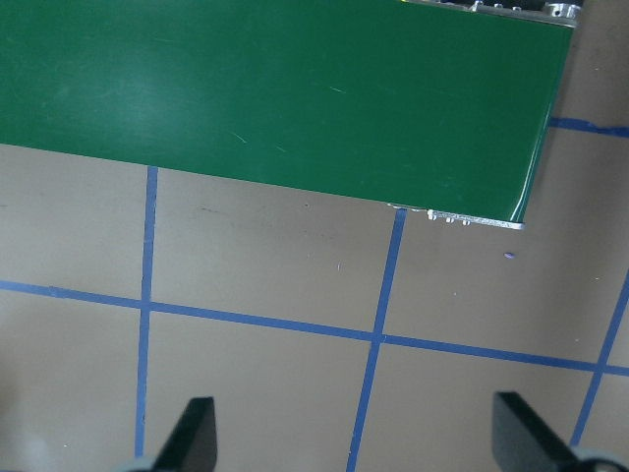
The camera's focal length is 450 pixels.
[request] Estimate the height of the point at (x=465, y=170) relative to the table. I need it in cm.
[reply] 6.7
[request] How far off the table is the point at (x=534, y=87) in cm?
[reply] 6.6
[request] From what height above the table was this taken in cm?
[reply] 42.7
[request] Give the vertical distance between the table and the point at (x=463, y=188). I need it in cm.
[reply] 6.8
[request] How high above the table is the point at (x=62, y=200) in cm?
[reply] 0.0
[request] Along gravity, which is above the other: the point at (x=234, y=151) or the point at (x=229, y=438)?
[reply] point at (x=234, y=151)
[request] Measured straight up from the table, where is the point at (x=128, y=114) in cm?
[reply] 6.7
